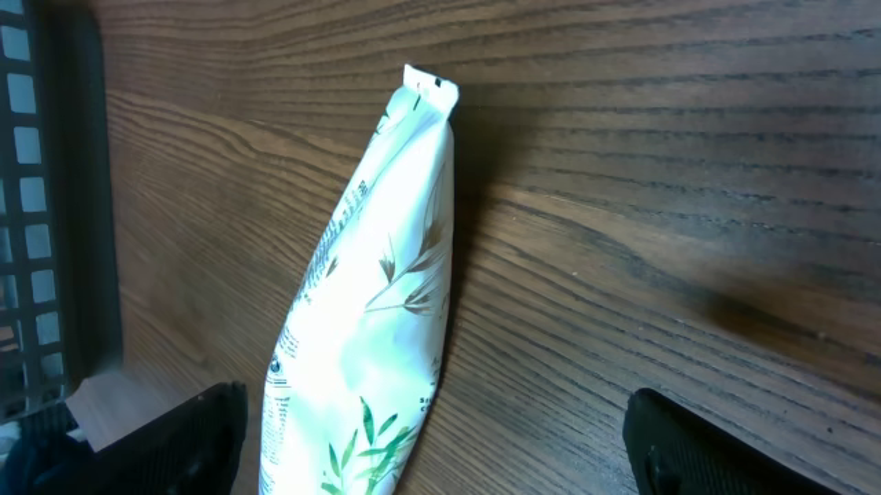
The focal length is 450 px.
Q: Is the packet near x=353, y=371 inside 10 cm of the manipulator's finger tips?
A: yes
